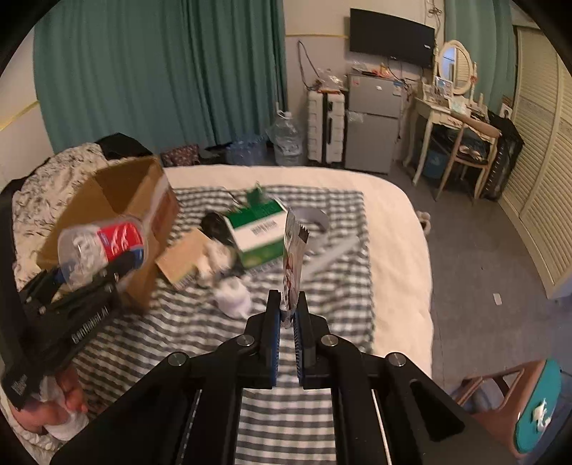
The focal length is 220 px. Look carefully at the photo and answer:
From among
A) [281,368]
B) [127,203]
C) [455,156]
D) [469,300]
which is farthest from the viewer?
[455,156]

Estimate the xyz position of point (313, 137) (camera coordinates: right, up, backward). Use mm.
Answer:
(210, 779, -1538)

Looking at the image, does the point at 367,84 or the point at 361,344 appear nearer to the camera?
the point at 361,344

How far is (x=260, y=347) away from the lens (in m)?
0.077

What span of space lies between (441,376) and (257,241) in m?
1.011

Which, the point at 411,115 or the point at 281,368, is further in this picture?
the point at 411,115

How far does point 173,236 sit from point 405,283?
0.444 m

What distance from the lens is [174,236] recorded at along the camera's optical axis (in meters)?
0.417

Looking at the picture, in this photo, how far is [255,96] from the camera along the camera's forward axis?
69.08 inches

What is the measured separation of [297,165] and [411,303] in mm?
1652

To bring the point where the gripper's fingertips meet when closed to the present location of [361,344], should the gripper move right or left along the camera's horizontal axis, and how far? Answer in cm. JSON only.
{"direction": "right", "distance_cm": 9.7}

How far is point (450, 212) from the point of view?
1.324 metres

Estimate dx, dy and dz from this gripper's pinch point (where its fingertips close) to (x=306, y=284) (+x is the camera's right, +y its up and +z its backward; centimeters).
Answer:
(3.0, -3.0, -19.5)

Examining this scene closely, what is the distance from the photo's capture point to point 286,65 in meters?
1.467

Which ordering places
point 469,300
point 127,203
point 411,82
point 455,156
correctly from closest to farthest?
1. point 127,203
2. point 469,300
3. point 455,156
4. point 411,82

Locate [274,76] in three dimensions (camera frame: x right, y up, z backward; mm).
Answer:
(-107, 1464, -1584)

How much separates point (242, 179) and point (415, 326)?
48.7cm

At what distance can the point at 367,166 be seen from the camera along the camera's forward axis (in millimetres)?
1629

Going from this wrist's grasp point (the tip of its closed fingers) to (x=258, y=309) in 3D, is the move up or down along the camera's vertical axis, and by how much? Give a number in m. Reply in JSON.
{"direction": "down", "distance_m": 0.063}

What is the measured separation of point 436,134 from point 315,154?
3.314 feet

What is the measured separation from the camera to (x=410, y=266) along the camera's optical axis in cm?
32.8

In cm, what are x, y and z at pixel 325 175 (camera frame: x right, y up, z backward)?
(9.7, 15.8, -51.7)

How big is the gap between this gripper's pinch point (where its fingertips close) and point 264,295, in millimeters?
198

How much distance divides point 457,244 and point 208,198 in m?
1.457

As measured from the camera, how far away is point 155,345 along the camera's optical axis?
257 mm

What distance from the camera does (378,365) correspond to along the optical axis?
6.6 centimetres

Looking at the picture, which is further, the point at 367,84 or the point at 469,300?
the point at 367,84
